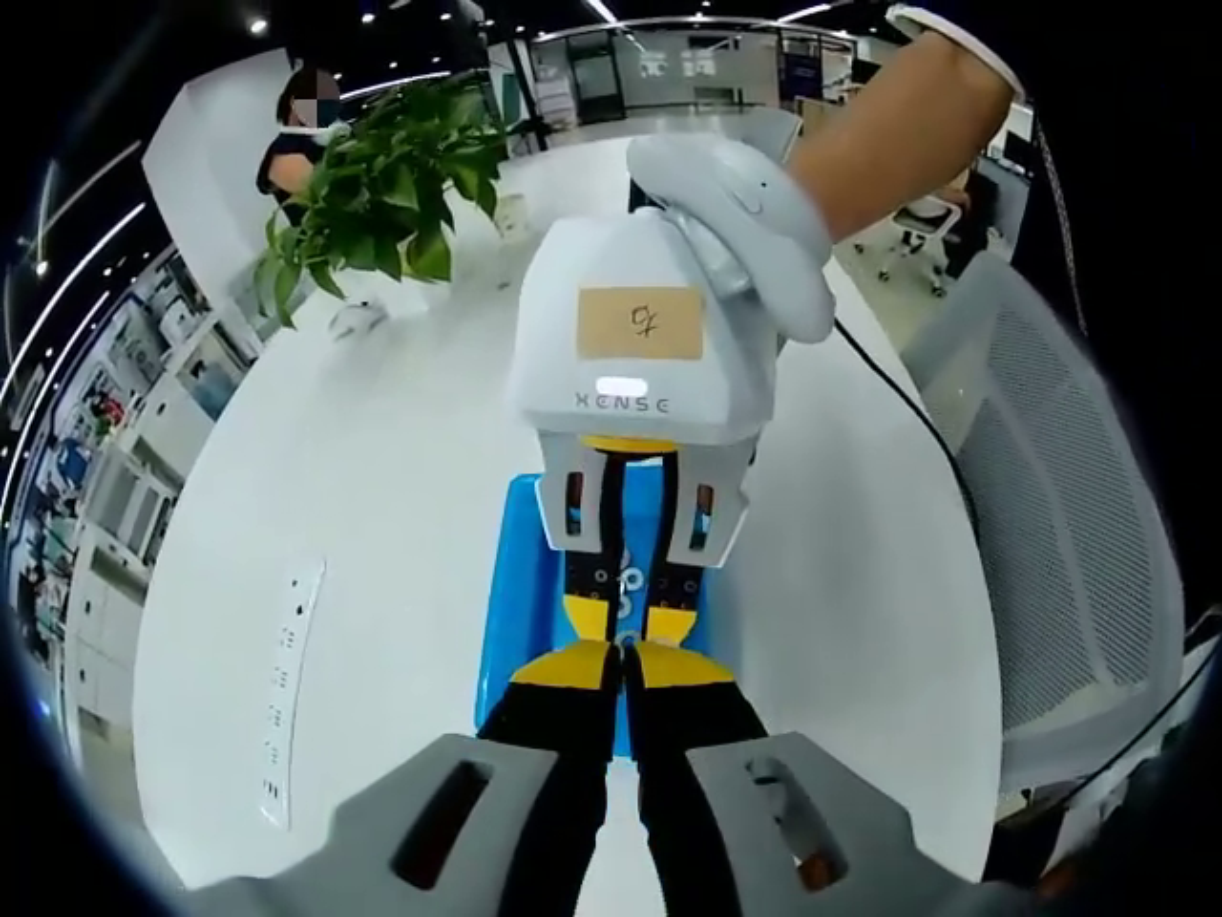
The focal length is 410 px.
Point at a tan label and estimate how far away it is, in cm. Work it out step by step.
Location: (646, 323)
Edges: (579, 322), (701, 322)
Span in the image = 701 − 579 = 122 px
Real span ≈ 2.5 cm
Distance = focal length × real span ÷ span in the image = 410 × 2.5 ÷ 122 = 8.4 cm
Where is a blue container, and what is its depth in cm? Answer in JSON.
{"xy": [527, 625], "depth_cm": 24.5}
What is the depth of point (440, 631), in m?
0.26
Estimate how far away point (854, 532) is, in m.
0.26
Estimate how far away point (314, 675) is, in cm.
23.8
